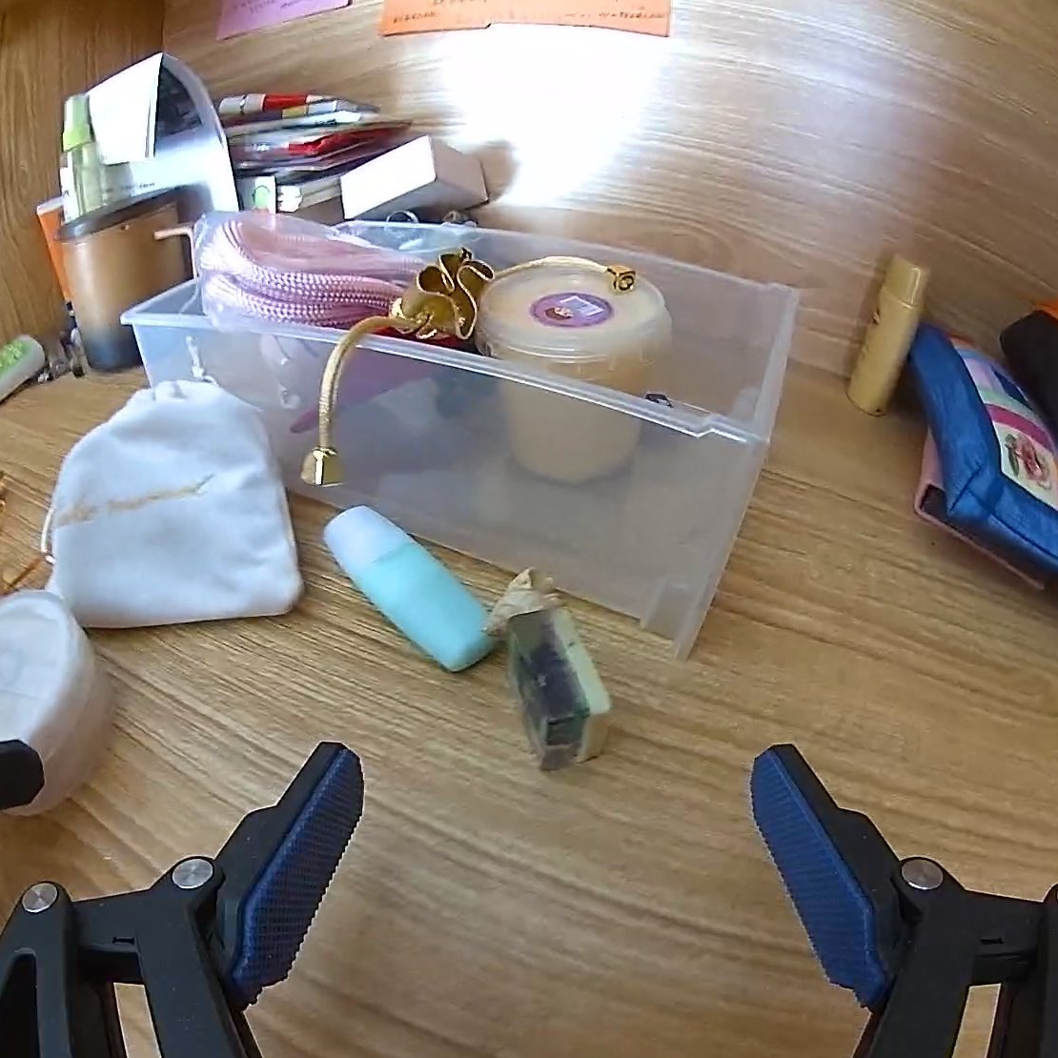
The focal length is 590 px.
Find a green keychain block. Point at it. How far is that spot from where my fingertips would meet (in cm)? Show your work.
Where the fingertips would meet: at (558, 765), depth ≈ 12.9 cm
Green keychain block: at (558, 680), depth ≈ 14.3 cm
Ahead = object depth - fingertip depth = 14.3 - 12.9 = 1.4 cm
Right of the fingertips ≈ 0.0 cm
Down from the fingertips ≈ -1.8 cm
Straight-line distance = sqrt(ahead^2 + right^2 + down^2) = sqrt(1.4^2 + 0.0^2 + (-1.8)^2) = 2.3 cm
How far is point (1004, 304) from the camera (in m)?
0.266
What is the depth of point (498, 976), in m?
0.112
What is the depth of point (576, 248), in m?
0.249
